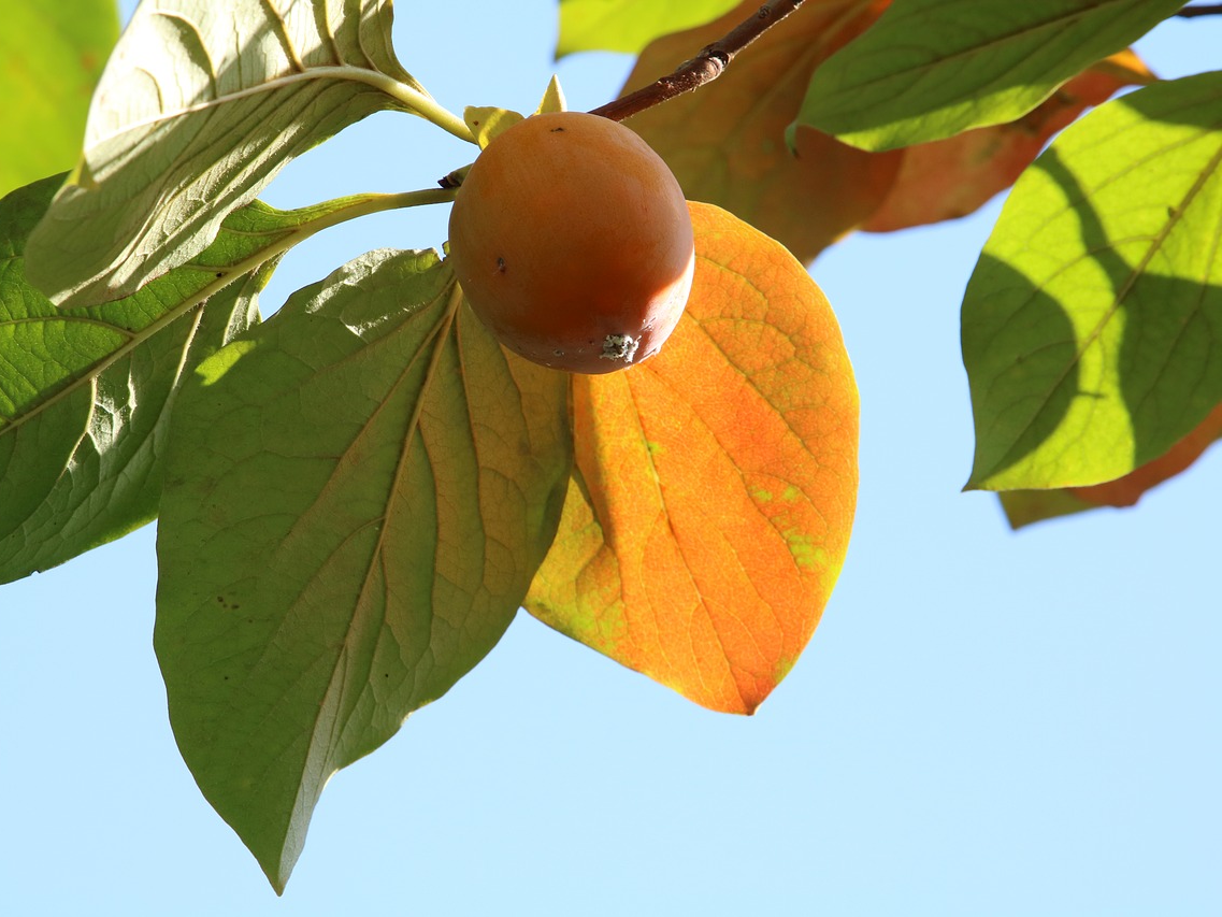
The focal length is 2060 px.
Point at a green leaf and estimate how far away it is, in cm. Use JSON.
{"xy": [342, 533], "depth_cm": 49.5}
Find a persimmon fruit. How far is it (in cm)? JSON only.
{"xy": [573, 244], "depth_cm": 41.7}
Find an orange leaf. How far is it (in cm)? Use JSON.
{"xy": [712, 484], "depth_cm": 50.5}
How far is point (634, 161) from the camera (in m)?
0.425
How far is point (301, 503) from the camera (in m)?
0.490
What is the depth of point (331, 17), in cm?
44.2
